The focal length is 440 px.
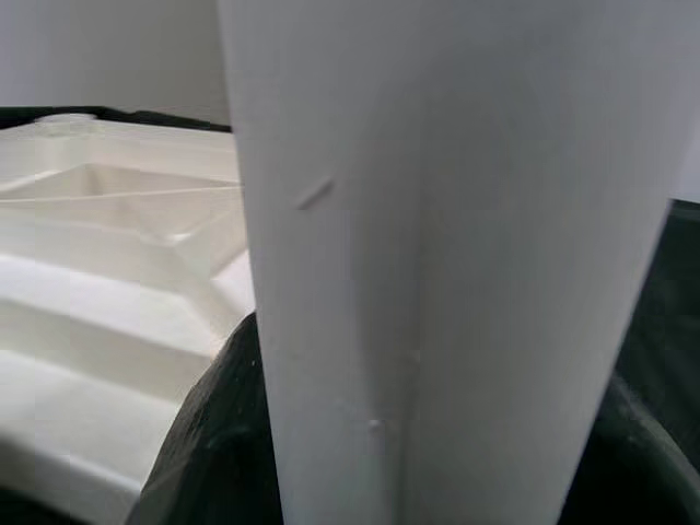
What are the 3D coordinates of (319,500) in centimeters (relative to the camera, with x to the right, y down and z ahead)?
(-0.4, 3.3, 6.0)

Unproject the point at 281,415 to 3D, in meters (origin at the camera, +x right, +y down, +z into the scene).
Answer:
(-0.009, 0.021, 0.060)

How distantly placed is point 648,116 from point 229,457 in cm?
6.4

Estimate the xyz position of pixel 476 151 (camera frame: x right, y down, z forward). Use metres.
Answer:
(0.013, -0.011, 0.047)

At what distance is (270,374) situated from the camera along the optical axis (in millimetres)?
60

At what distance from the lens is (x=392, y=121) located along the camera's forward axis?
4.7 centimetres

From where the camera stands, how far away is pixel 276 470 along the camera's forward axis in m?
0.062

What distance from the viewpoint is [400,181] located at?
49 mm

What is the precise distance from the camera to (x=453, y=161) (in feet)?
0.156

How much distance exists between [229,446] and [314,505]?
0.049ft

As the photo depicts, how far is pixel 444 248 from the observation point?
51 mm

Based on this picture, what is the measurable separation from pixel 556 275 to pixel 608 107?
1.9 centimetres

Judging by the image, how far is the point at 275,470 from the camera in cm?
6.2

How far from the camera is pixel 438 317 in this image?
5.4cm

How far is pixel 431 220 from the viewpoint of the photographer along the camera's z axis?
5.0 cm

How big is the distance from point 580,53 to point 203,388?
2.42 inches

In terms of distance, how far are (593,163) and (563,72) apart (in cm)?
1.1

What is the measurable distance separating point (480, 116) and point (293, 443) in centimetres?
4.7
